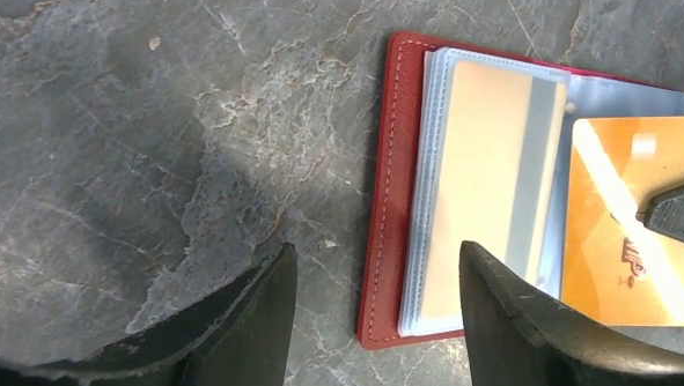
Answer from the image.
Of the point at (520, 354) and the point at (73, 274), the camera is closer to the point at (520, 354).
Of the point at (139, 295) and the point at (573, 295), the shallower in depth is the point at (139, 295).
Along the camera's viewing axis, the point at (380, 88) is 0.158 m out.
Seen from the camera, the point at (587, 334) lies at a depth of 0.078 m.
